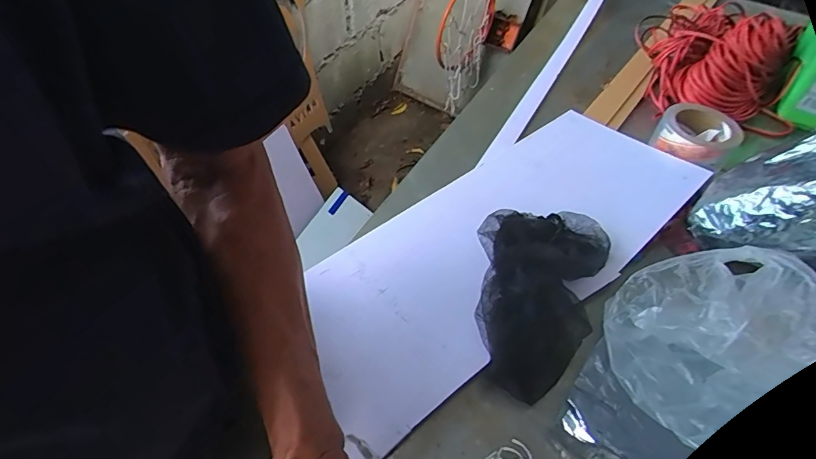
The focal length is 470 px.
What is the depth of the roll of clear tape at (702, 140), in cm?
67.2
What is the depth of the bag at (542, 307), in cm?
48.4
